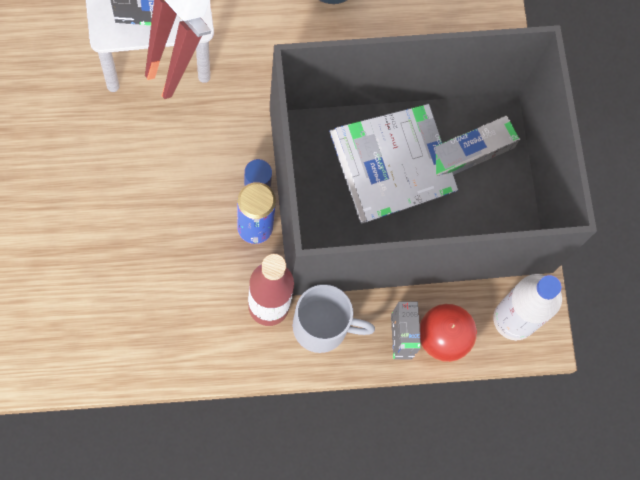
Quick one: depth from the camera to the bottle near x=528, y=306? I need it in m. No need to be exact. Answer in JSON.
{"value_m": 1.6}
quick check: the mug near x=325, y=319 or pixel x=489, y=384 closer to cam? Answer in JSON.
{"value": "mug near x=325, y=319"}
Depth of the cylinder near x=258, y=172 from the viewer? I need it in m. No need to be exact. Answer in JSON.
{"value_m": 1.7}
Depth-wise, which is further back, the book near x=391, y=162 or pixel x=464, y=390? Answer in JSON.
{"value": "pixel x=464, y=390"}
